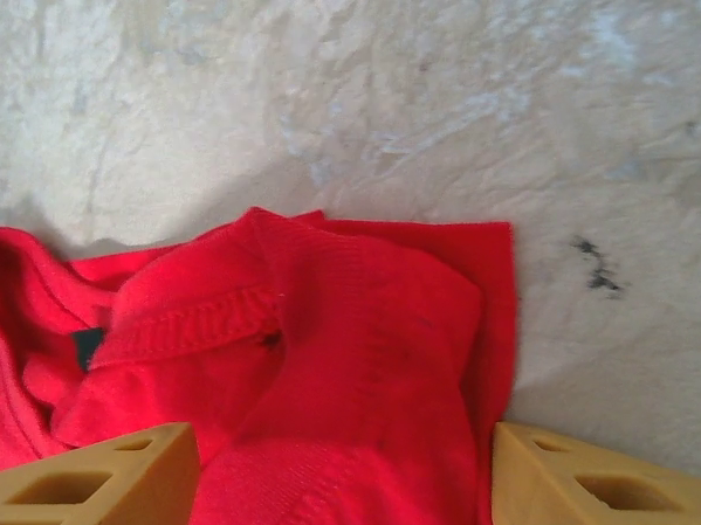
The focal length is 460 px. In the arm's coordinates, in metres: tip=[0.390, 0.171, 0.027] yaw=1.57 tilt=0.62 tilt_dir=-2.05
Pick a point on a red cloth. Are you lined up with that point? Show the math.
Red cloth: pixel (314, 342)
Spot straight below the gripper: (342, 443)
Gap right in the picture ≈ -0.005 m
Gap up in the picture ≈ 0.021 m
Picture right, in the arm's axes = (cos(yaw), sin(yaw)) = (cos(1.57), sin(1.57)) = (0.001, 1.000)
Picture up, in the arm's axes = (-sin(yaw), cos(yaw)) = (-1.000, 0.001)
Move = gap right · picture right + gap up · picture up = -0.005 · (0.001, 1.000) + 0.021 · (-1.000, 0.001) = (-0.021, -0.005) m
Goal = tip + move = (0.390, 0.171) + (-0.021, -0.005) = (0.369, 0.166) m
Distance to move = √((-0.021)² + (-0.005)²) = 0.022 m
Lined up (within 0.02 m)? 0.022 ≥ 0.02, so no
